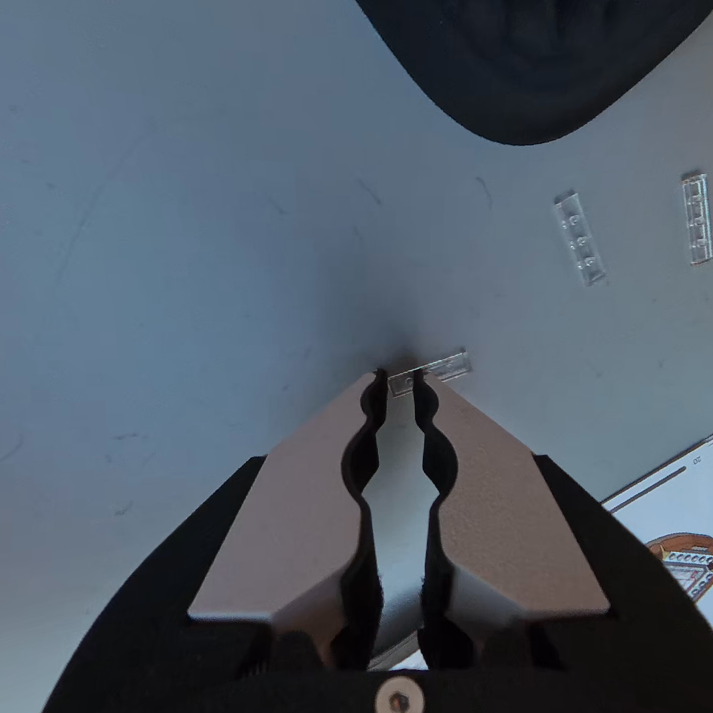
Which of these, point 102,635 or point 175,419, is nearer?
point 102,635

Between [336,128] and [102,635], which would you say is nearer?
[102,635]

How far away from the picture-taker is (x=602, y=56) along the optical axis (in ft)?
0.431

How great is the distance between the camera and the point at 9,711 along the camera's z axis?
0.525 feet

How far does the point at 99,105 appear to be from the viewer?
5.70 inches

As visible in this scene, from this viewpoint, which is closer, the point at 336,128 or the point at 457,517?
the point at 457,517

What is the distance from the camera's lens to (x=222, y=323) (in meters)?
0.152

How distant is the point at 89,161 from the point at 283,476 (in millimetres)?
117

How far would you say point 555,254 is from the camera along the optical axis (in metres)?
0.154

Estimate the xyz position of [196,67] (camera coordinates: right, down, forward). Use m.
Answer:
(-0.045, -0.083, 0.145)

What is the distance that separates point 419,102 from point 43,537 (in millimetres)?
196

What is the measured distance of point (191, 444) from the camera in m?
0.155

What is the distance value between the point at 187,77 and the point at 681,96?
0.543ft

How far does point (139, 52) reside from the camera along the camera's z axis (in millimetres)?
144

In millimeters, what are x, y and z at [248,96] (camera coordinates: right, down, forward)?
(-31, -77, 146)

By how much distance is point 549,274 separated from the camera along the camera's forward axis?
0.155m

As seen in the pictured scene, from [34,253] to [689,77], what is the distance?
0.225 m

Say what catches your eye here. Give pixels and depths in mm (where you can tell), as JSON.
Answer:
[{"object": "clear lego plate", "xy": [452, 367]}, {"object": "instruction booklet", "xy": [708, 573], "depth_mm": 170}, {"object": "grey table", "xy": [123, 236], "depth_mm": 149}]
